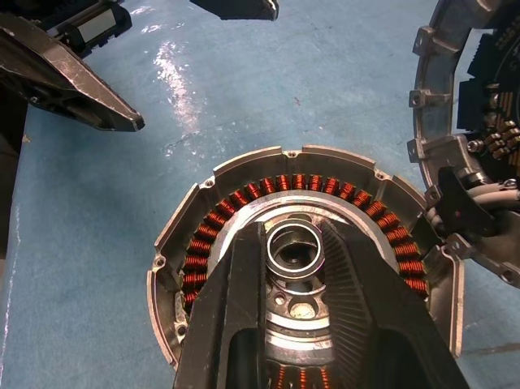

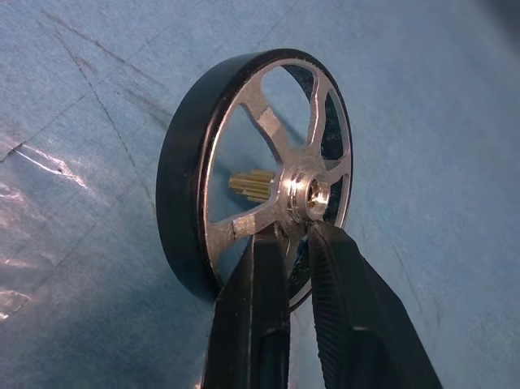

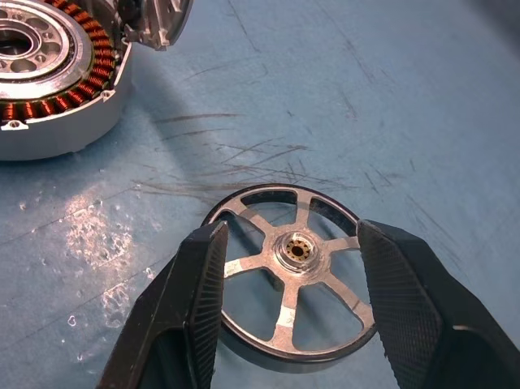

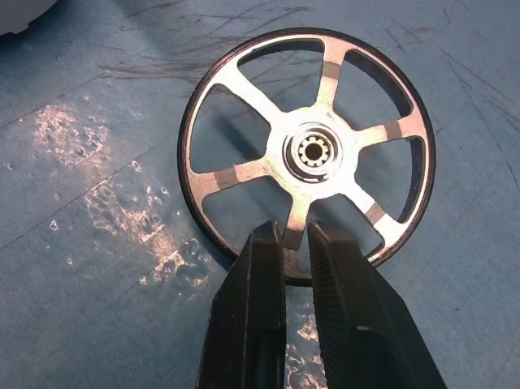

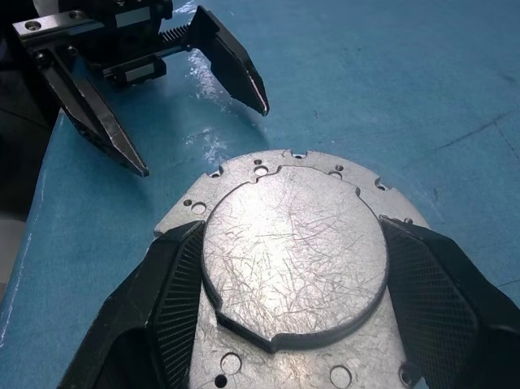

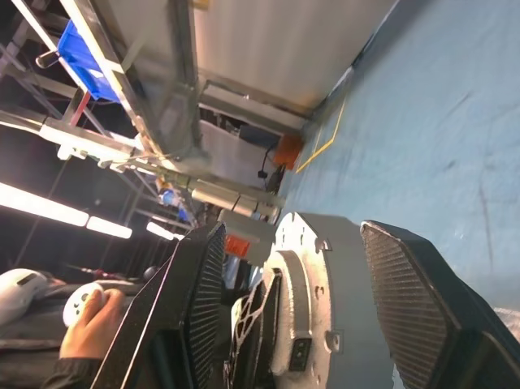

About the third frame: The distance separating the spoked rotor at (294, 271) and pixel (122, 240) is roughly 0.079 meters.
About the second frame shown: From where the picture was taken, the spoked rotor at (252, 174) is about 0.114 meters away.
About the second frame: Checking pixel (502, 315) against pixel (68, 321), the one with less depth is pixel (68, 321).
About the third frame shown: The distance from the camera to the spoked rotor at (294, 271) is 0.146 meters.
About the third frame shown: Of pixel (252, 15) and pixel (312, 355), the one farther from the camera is pixel (252, 15).
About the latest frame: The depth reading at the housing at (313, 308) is 0.102 meters.
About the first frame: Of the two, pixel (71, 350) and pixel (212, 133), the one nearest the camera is pixel (71, 350).
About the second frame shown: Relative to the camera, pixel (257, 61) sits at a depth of 0.085 meters.
